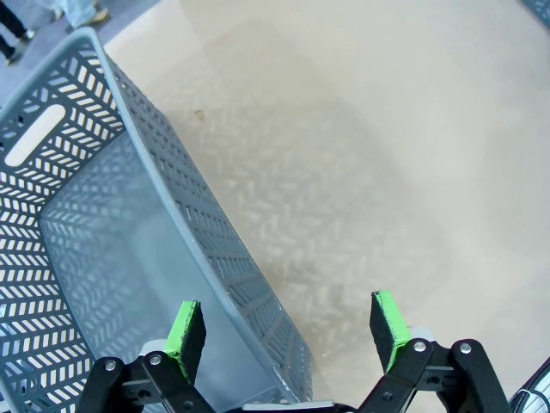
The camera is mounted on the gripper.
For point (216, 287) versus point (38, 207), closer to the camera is point (216, 287).
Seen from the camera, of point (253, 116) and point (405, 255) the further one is point (253, 116).
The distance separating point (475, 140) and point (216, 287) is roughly 0.252 meters.
